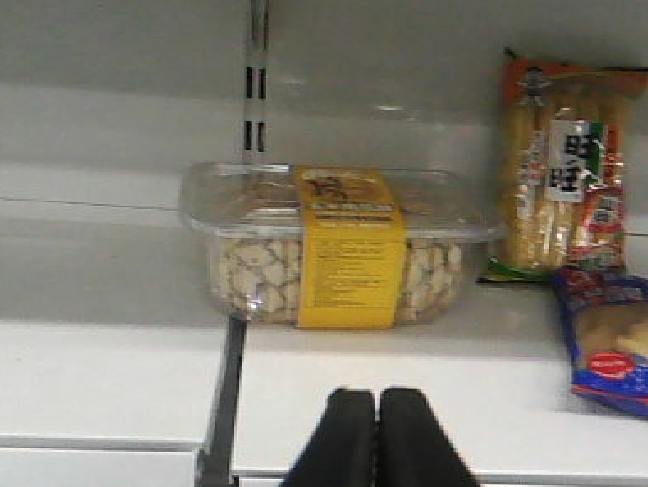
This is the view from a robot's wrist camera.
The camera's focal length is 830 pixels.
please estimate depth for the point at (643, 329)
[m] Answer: 0.574
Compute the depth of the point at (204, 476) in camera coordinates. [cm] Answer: 48.7
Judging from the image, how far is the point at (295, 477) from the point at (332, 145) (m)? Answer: 0.697
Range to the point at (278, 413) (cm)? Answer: 51.7
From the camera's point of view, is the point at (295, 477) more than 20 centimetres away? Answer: No.
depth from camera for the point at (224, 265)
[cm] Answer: 60.4
